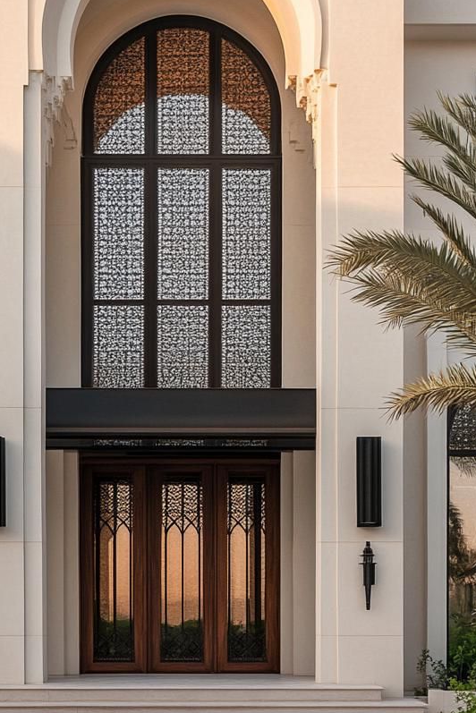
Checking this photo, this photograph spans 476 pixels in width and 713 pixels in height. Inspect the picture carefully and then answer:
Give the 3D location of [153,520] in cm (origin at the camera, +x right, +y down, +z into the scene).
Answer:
(-106, 204, 1593)

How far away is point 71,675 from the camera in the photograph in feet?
51.1

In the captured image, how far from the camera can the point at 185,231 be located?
52.4 feet

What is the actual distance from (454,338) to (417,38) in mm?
5527

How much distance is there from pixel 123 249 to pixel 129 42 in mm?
2681

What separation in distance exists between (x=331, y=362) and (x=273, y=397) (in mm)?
812

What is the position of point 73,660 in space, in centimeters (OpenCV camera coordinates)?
(-201, 372, 1567)

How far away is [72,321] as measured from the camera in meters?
15.8

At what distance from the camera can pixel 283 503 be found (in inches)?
626

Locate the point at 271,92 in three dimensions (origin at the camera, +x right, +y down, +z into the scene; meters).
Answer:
(0.43, -3.39, 16.14)

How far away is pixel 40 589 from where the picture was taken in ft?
46.2

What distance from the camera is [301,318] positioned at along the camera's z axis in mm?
15945

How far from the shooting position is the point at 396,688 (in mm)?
14232

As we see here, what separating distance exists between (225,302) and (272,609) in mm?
3850

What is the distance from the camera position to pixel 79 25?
15593 millimetres

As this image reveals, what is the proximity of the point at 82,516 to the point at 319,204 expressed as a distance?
4.92 metres

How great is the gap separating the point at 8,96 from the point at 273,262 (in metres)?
3.98

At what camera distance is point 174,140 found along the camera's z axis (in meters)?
16.0
